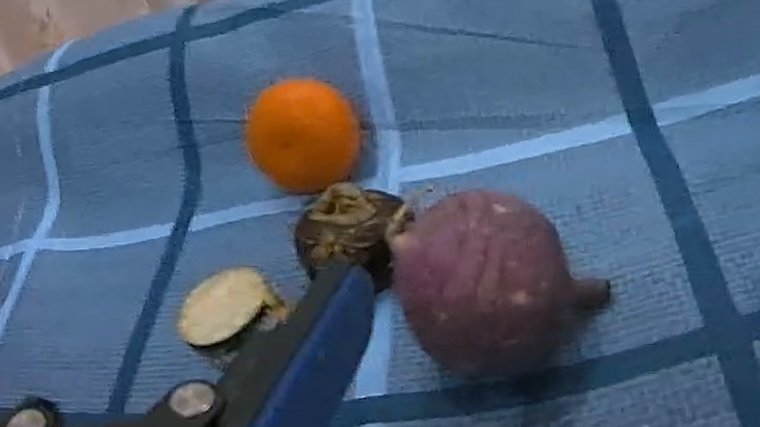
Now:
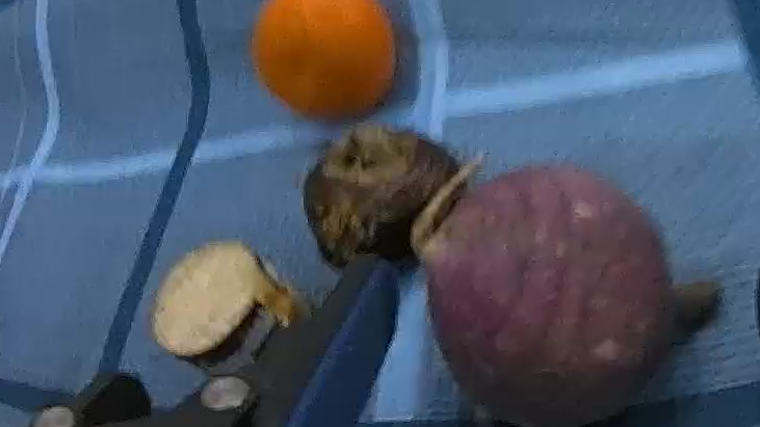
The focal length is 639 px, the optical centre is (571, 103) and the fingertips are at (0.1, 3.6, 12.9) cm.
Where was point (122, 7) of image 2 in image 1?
[120, 102]
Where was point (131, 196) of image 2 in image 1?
[134, 259]
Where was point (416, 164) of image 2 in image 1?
[382, 210]
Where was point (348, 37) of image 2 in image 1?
[323, 123]
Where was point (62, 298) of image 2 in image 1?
[75, 341]
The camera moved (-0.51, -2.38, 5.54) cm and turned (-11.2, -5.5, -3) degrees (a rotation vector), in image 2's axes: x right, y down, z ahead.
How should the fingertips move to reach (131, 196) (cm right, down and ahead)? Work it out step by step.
Match in image 1: (134, 259)
Lens distortion: too large to triangulate
Depth ≈ 20.1 cm
Right of the camera ≈ -16.9 cm
Down from the camera ≈ 3.6 cm
Offset = (right, down, depth) − fingertips = (-16.9, 3.6, 20.1) − (0.1, 3.6, 12.9) = (-17.0, 0.0, 7.2) cm
Between the fingers? no
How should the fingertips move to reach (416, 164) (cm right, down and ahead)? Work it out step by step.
Match in image 1: (382, 210)
Lens distortion: small
Without the rotation = (382, 210) rotated by (11.2, 5.5, 3) degrees = (447, 75)
Shift in y = 75 − 164 = -89 px
Pixels from centre = 75 − 103 = -28 px
Depth = (focal length × move down − pixels from centre × move ahead) ÷ shift = (639 × (-2.38) − (-28) × 5.54) ÷ (-89) = (-1520.82 − (-155.12)) ÷ (-89) = -1365.7 ÷ (-89) = 15.3 cm
Right of the camera = (x − centre x) × depth ÷ focal length = (416 − 571) × 15.3 ÷ 639 = -3.7 cm
Down from the camera = (y − centre y) × depth ÷ focal length = (164 − 103) × 15.3 ÷ 639 = 1.5 cm
Offset = (right, down, depth) − fingertips = (-3.7, 1.5, 15.3) − (0.1, 3.6, 12.9) = (-3.8, -2.1, 2.4) cm
Between the fingers? no
